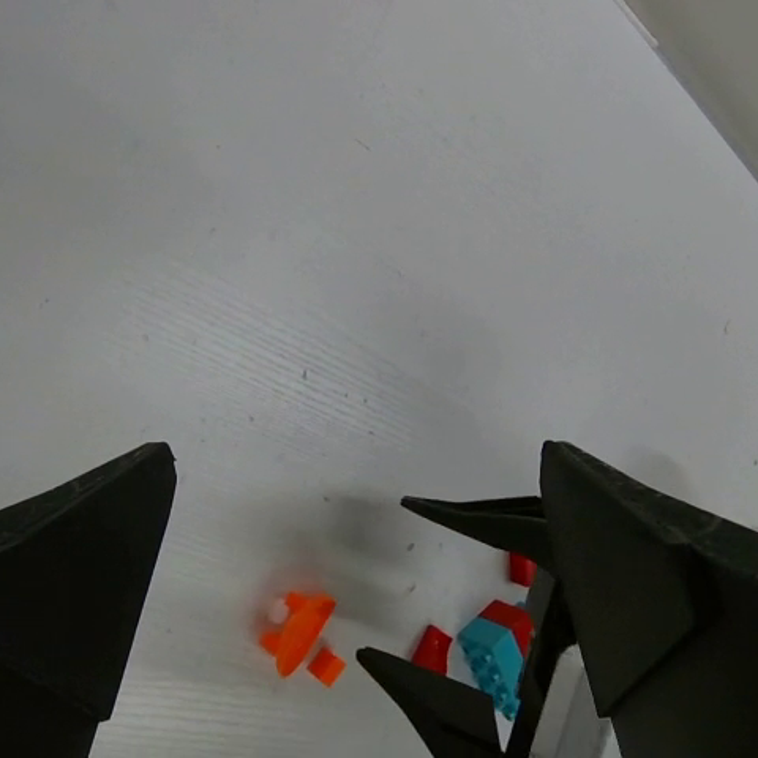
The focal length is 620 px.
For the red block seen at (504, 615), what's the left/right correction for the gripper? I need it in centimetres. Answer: right 9.2 centimetres
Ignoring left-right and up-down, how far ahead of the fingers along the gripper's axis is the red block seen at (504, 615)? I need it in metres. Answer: 0.061 metres
